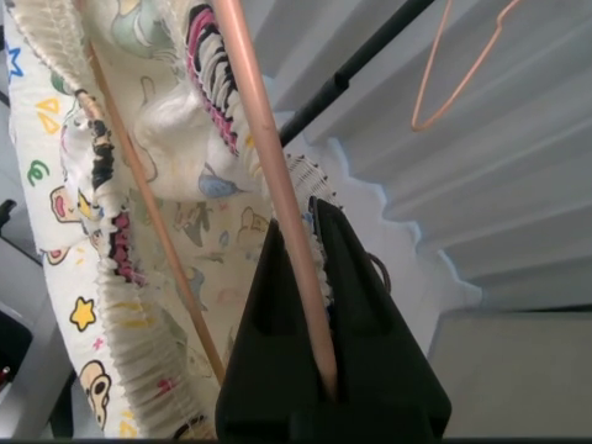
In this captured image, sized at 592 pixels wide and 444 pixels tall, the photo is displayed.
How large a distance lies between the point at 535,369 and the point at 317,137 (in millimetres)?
965

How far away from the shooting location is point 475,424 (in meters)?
1.177

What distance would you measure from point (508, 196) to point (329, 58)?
0.694 m

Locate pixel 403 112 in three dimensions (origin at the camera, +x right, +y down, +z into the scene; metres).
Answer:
(0.323, -0.330, 1.220)

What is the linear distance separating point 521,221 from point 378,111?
583 mm

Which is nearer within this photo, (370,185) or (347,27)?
(347,27)

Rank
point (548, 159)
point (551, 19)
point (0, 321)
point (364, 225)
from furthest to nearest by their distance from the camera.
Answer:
point (364, 225) → point (548, 159) → point (551, 19) → point (0, 321)

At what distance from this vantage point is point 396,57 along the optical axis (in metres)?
1.083

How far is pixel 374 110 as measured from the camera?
4.137 ft

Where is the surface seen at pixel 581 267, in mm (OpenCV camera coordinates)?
(908, 144, 1312)

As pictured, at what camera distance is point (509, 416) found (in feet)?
3.704

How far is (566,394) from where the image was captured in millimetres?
1073

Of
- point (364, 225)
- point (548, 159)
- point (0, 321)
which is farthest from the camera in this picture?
point (364, 225)

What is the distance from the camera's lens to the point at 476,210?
1366 millimetres

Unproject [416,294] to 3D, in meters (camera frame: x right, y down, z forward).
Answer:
(0.445, 0.268, 1.513)

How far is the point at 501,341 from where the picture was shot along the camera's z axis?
1309 mm

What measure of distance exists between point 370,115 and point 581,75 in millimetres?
544

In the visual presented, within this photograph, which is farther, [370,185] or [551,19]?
[370,185]

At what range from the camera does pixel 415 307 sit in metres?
1.490

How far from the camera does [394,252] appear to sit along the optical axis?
151.7cm

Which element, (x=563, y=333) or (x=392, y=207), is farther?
(x=392, y=207)

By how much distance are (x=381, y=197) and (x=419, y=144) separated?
31.4cm

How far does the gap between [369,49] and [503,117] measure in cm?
73.6
